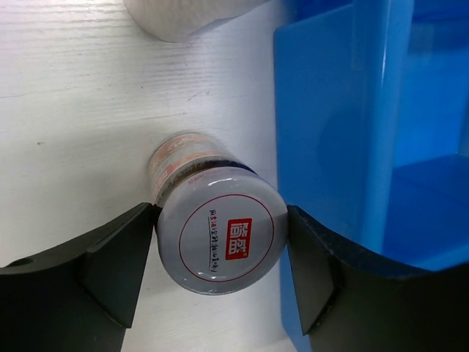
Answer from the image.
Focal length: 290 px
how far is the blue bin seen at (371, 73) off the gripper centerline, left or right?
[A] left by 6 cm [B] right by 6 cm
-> B
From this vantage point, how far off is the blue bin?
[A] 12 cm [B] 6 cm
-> A
